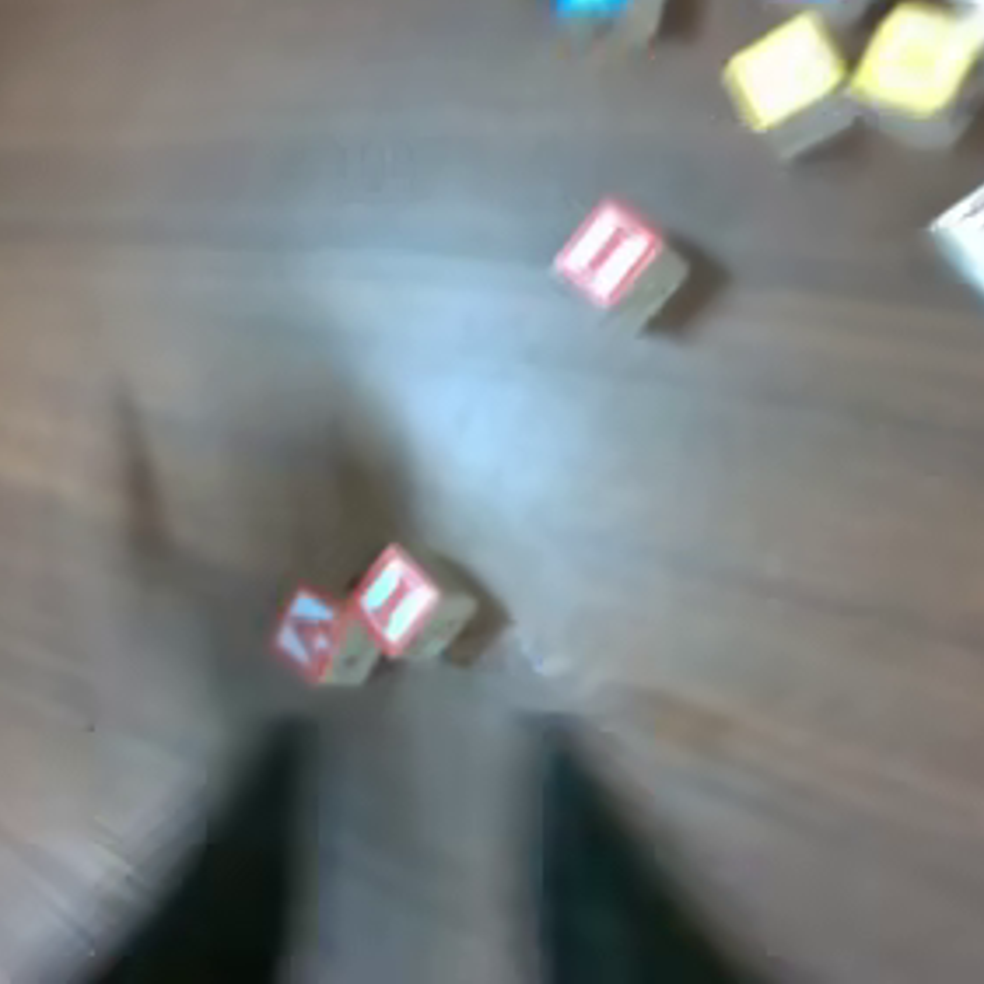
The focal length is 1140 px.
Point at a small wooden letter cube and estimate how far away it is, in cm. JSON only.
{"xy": [786, 71], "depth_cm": 37.6}
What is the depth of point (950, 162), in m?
0.37
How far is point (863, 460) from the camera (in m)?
0.36
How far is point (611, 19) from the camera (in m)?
0.43
